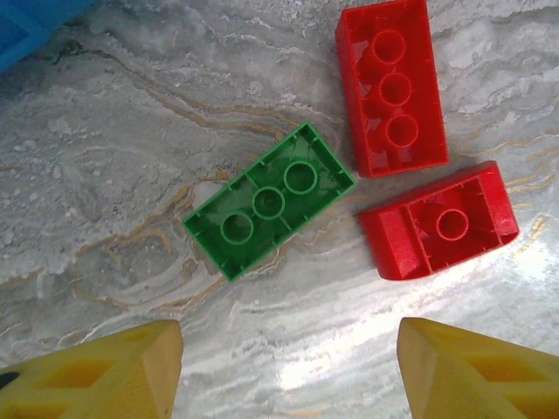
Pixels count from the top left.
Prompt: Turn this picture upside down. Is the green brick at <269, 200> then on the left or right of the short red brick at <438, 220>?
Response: right

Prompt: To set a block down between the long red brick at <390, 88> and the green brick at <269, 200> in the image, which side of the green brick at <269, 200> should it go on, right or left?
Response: right

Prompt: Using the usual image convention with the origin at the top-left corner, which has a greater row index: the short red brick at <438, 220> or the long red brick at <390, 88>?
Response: the short red brick

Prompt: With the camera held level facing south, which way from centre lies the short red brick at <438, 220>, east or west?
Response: west

